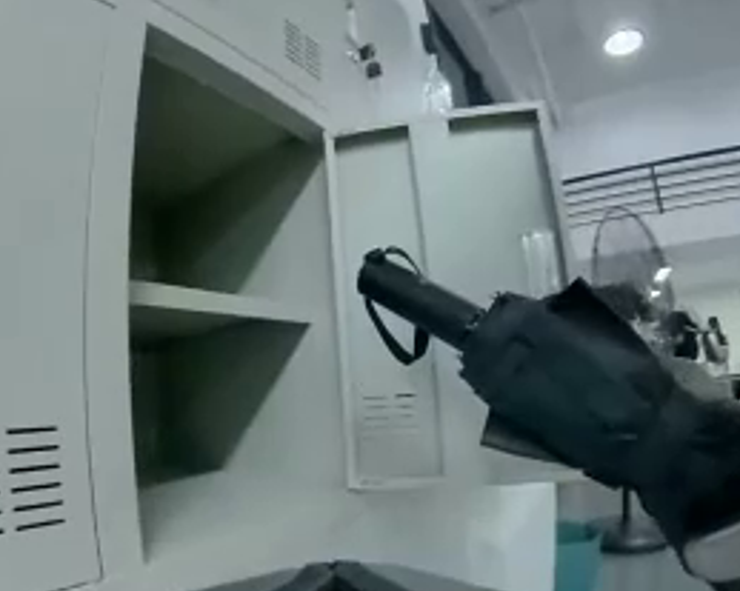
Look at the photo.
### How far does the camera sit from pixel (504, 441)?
22.1 cm

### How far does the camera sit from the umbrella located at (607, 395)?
19.2 cm

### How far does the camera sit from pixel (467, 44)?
509.2 cm

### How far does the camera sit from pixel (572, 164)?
606.9 cm

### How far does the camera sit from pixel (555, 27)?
506.5 cm

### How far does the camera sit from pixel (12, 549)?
16.4 cm

